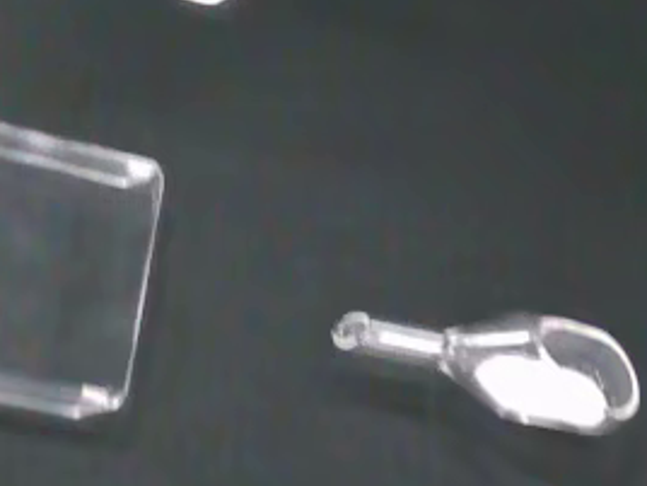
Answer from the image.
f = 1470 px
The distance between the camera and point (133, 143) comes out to 513 mm.
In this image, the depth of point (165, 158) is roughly 513 mm.
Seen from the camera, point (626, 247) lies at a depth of 556 mm.
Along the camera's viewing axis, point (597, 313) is 533 mm out.
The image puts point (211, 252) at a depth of 496 mm.
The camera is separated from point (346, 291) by 503 mm.
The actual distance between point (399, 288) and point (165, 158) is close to 91 mm.
